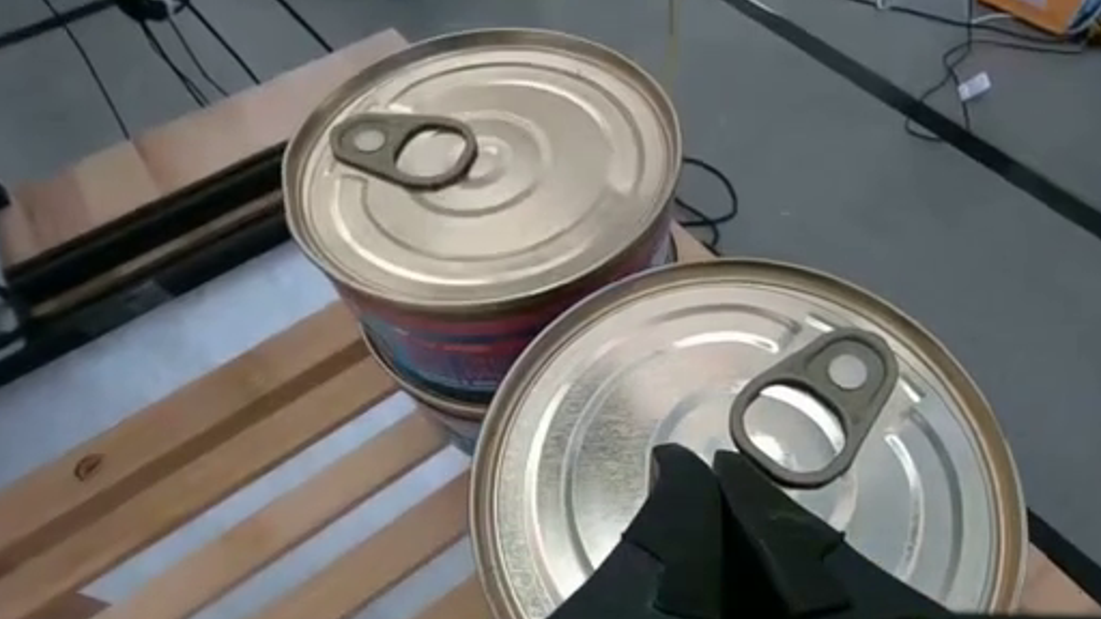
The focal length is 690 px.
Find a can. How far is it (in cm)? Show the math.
Position in the image: (484, 164)
Endpoints: (343, 296), (640, 69)
Span in the image = sqrt((640 - 343)**2 + (296 - 69)**2) = 374 px
Real span ~ 8.5 cm
Distance from the camera = focal length * real span / span in the image = 690 * 8.5 / 374 = 15.7 cm
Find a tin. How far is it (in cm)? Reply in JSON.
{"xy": [454, 413], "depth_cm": 17.1}
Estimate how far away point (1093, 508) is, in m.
1.206
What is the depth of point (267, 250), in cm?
47.4
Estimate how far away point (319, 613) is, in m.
0.186
